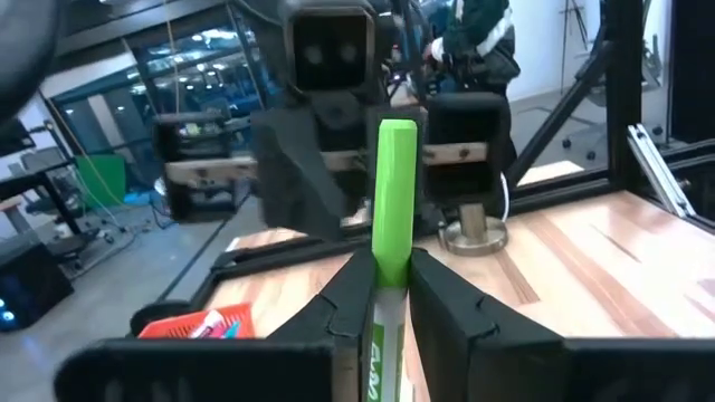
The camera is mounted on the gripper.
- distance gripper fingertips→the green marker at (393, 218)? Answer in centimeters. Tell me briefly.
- The straight-line distance between the gripper tips and the green marker at (393, 218) is 2.1 cm.
